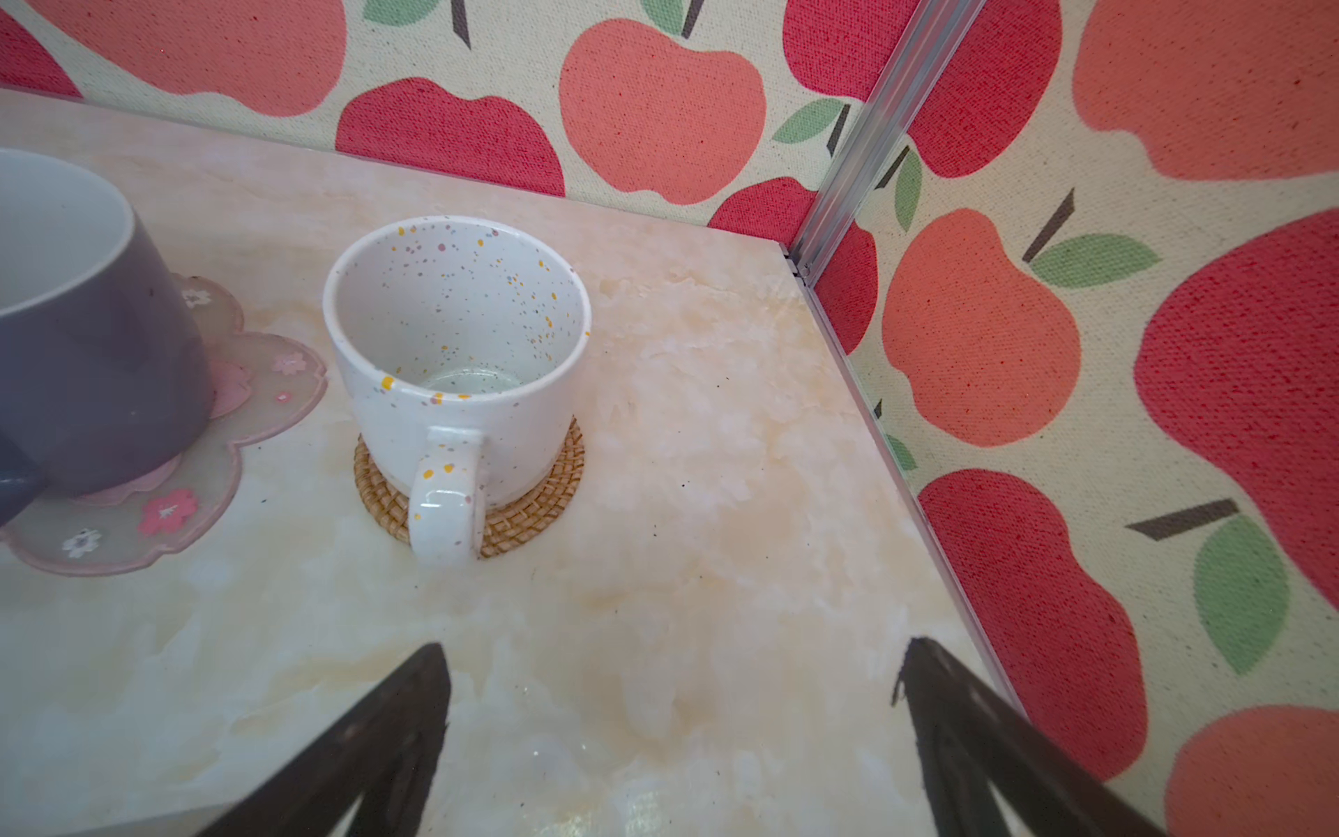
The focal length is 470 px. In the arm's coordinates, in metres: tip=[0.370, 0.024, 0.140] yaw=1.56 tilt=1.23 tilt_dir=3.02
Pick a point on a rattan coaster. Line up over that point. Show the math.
Rattan coaster: pixel (518, 521)
Going straight down, the gripper lands at: (578, 767)
Error right in the image ~ -0.043 m
Error up in the image ~ 0.089 m
Image right, in the arm's axes = (cos(yaw), sin(yaw)) = (cos(1.56), sin(1.56)) = (0.011, 1.000)
Image up, in the arm's axes = (-sin(yaw), cos(yaw)) = (-1.000, 0.011)
Move = error right * image right + error up * image up = -0.043 * (0.011, 1.000) + 0.089 * (-1.000, 0.011) = (-0.089, -0.042) m
Target = tip + move = (0.370, 0.024) + (-0.089, -0.042) = (0.281, -0.018) m
Distance to move = sqrt((-0.089)**2 + (-0.042)**2) = 0.098 m
Already lined up (within 0.02 m)? 0.098 >= 0.02, so no
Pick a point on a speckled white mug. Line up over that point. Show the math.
Speckled white mug: pixel (457, 309)
Going straight down, the gripper lands at: (578, 767)
Error right in the image ~ -0.090 m
Error up in the image ~ 0.155 m
Image right, in the arm's axes = (cos(yaw), sin(yaw)) = (cos(1.56), sin(1.56)) = (0.011, 1.000)
Image up, in the arm's axes = (-sin(yaw), cos(yaw)) = (-1.000, 0.011)
Move = error right * image right + error up * image up = -0.090 * (0.011, 1.000) + 0.155 * (-1.000, 0.011) = (-0.156, -0.088) m
Target = tip + move = (0.370, 0.024) + (-0.156, -0.088) = (0.214, -0.064) m
Distance to move = sqrt((-0.156)**2 + (-0.088)**2) = 0.179 m
Already lined up (within 0.02 m)? 0.179 >= 0.02, so no
